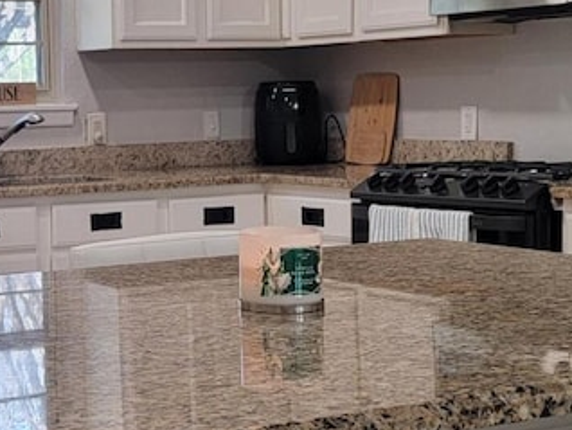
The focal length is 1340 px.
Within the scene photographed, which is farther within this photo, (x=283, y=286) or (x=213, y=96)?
(x=213, y=96)

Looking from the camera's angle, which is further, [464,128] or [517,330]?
[464,128]

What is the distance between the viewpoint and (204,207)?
4833 millimetres

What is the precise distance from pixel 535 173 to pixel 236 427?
3.06 m

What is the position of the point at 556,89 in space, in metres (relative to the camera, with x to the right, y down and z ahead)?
(0.92, -0.43, 4.60)

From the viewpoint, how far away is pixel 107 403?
123 centimetres

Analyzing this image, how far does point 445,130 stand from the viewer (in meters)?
5.09

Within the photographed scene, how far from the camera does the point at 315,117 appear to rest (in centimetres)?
549

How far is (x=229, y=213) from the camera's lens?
4.91 m

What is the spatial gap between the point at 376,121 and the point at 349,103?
0.85ft

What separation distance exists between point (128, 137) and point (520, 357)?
409cm

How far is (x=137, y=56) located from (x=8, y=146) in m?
0.67

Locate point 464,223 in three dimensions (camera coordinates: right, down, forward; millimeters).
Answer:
(530, 26, 4006)

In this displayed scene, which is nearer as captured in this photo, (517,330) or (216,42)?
(517,330)

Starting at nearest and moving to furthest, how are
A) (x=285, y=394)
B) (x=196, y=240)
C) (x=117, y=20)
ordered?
(x=285, y=394) < (x=196, y=240) < (x=117, y=20)

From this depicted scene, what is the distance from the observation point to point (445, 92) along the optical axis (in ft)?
16.7

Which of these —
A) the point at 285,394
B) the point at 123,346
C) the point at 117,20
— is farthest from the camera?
the point at 117,20

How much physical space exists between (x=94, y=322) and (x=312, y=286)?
0.28 m

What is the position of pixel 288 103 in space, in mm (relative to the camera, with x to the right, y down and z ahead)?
(11, -453, 5440)

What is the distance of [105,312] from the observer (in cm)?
177

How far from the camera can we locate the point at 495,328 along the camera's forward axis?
1.61 meters

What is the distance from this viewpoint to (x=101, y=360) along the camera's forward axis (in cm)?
144

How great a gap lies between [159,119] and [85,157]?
1.26ft
